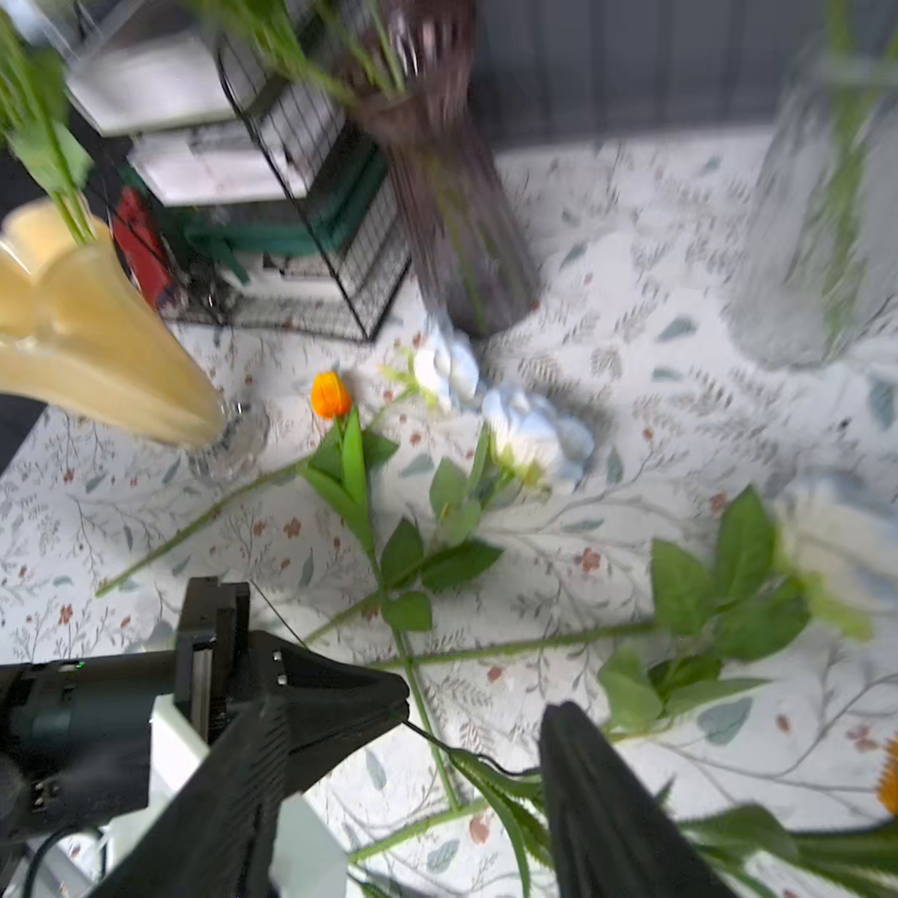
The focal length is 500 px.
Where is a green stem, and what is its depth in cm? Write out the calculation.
Pixel: (291, 469)
Endpoints: (101, 585), (305, 456)
Span in the image = sqrt((305 - 101)^2 + (585 - 456)^2) = 241 px
True span: about 23.5 cm
Depth = focal length * true span / span in the image = 500 * 23.5 / 241 = 48.8 cm
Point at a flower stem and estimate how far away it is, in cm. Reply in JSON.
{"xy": [441, 659], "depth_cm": 34.4}
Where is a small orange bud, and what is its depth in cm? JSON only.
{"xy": [331, 394], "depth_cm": 45.2}
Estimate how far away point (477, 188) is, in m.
0.349
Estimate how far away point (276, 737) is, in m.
0.083
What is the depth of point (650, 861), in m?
0.062
